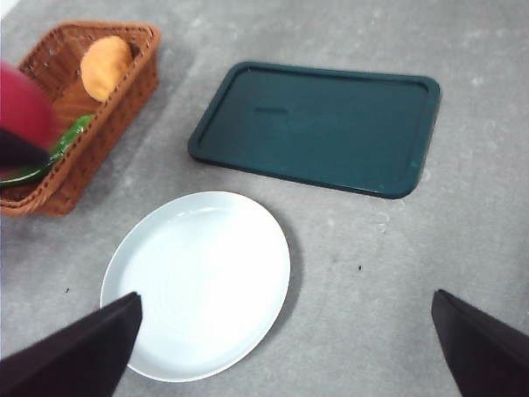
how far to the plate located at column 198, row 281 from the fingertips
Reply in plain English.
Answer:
Something like 10.9 in.
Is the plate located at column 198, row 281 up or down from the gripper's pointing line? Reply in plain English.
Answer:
The gripper should go down.
